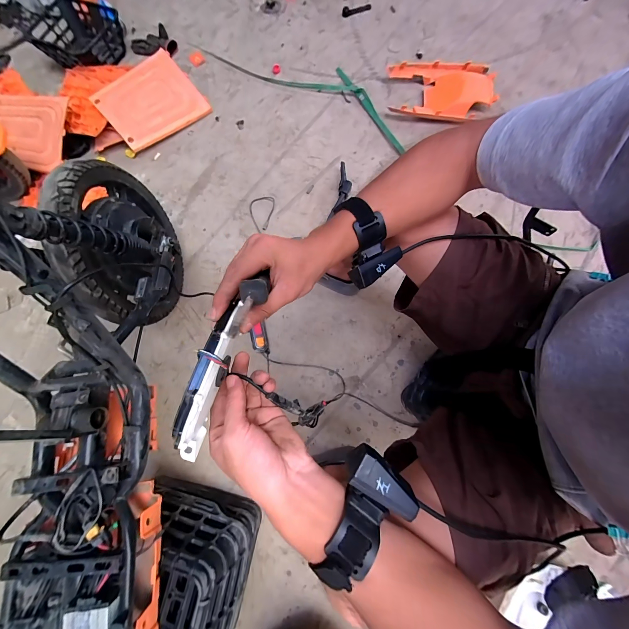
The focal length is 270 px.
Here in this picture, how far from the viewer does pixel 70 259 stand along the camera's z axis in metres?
0.483

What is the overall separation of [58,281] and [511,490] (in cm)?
61.8

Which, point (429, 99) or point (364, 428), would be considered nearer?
point (364, 428)

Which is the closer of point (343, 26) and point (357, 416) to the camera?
point (357, 416)

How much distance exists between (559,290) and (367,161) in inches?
29.92

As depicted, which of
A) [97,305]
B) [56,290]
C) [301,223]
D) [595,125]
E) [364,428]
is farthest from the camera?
[301,223]

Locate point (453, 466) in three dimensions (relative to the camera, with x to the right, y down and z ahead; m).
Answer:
(0.175, 0.192, 0.336)

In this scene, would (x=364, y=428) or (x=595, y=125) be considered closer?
(x=595, y=125)

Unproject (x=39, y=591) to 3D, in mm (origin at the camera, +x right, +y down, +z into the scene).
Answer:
(-445, 449, 431)

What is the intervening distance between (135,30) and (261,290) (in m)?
1.691

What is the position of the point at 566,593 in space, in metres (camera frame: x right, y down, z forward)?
(0.524, 0.580, 0.554)

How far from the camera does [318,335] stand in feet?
2.543

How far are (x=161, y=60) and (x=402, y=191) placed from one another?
1204 millimetres

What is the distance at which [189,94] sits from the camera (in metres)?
0.997

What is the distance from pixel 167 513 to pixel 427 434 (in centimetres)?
55.2

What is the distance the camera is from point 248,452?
225mm

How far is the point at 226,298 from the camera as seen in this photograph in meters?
0.238

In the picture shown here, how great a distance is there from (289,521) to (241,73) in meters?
1.438

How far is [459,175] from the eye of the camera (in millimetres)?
300

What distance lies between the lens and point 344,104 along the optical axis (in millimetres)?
1023

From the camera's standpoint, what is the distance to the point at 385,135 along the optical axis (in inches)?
37.93

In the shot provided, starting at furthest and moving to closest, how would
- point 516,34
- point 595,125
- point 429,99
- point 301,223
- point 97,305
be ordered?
point 516,34
point 429,99
point 301,223
point 97,305
point 595,125

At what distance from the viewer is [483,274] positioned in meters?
0.367
